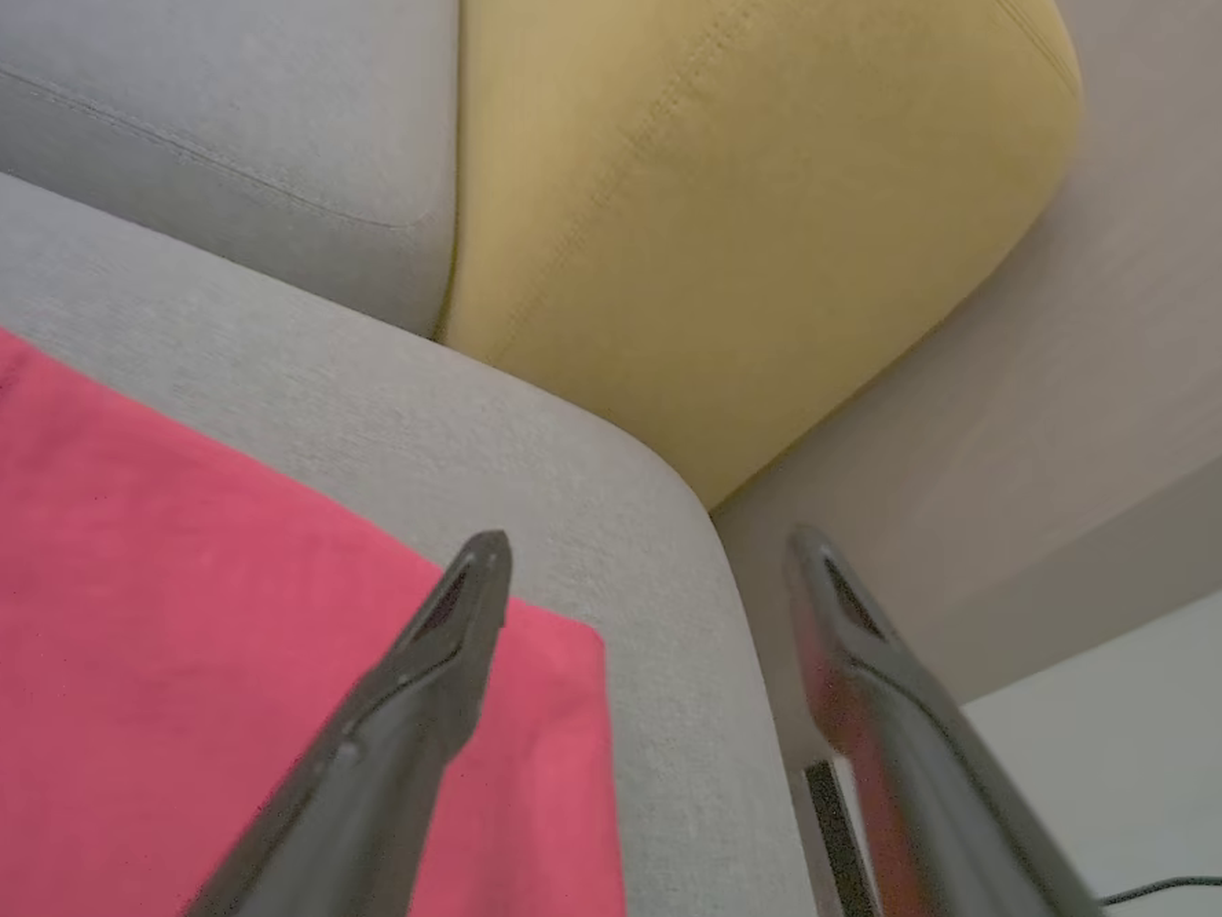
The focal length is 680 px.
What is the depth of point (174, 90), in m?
0.39
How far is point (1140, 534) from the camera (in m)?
0.42
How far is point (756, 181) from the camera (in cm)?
38.9
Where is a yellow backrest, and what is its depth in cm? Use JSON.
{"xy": [747, 181], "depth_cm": 38.8}
